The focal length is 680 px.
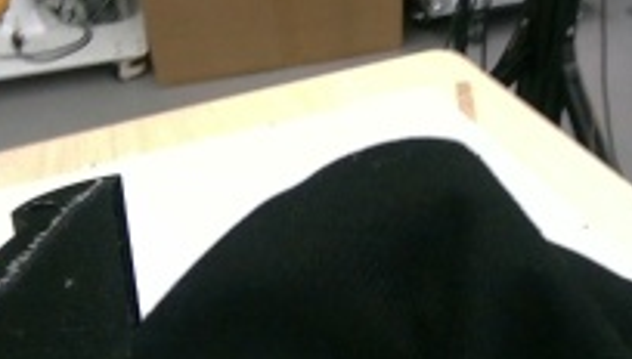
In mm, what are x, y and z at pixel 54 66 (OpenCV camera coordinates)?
(-725, -316, 1925)

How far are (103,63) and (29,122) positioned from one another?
0.339m

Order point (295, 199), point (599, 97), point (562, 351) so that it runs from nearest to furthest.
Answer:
point (562, 351)
point (295, 199)
point (599, 97)

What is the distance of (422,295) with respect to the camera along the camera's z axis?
4.80 inches

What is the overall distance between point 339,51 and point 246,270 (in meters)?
1.942

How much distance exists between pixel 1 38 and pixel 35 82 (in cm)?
21.2

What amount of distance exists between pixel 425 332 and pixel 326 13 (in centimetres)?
191.0

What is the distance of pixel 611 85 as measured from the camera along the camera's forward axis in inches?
73.80

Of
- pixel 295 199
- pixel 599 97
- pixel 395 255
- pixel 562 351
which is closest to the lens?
pixel 562 351

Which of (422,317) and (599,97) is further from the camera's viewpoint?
(599,97)

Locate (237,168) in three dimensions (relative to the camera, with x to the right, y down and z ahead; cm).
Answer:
(-5.2, -0.7, 45.7)

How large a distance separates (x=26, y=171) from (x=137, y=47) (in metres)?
1.572

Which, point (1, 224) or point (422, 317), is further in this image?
point (1, 224)

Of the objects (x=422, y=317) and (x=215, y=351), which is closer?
(x=422, y=317)

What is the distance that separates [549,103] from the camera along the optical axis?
1.361 meters

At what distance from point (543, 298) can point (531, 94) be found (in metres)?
1.341

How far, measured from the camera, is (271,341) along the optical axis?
0.449 feet

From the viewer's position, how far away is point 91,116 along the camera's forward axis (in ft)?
6.091

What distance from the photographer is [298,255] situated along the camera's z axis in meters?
0.139

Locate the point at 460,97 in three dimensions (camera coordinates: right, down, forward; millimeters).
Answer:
(120, -68, 550)

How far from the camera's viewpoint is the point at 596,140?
1.390 metres

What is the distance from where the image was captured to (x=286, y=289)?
138 mm

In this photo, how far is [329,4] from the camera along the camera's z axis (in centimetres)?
194.8
